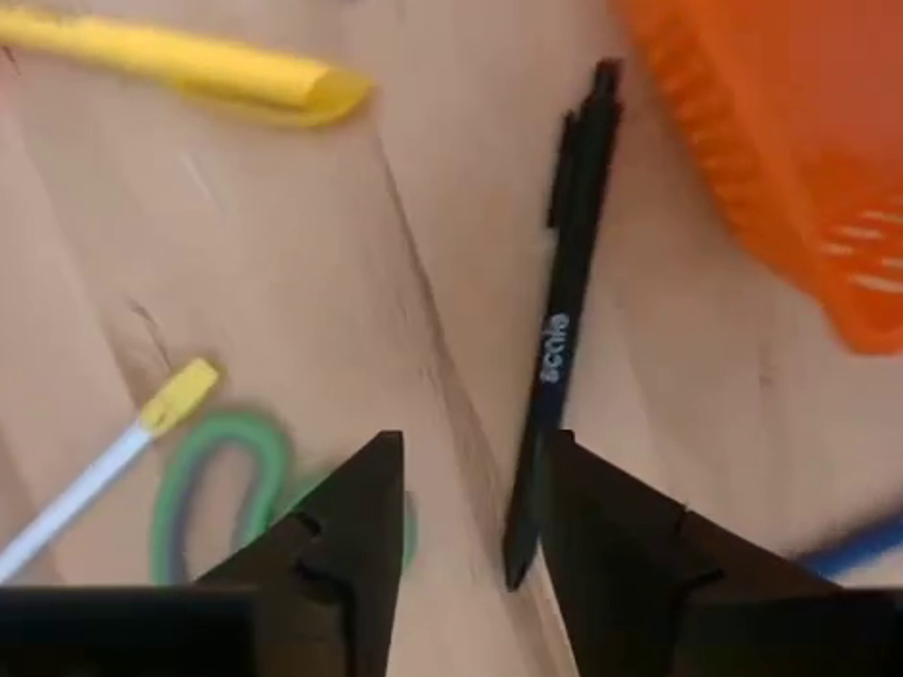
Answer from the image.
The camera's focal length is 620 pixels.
With x increasing rightward, is the step dx from the green-handled scissors to the image centre positive? Answer: yes
If the wrist camera were remounted upside down, on which side of the gripper would the green-handled scissors show up in its photos, left or right? Answer: right
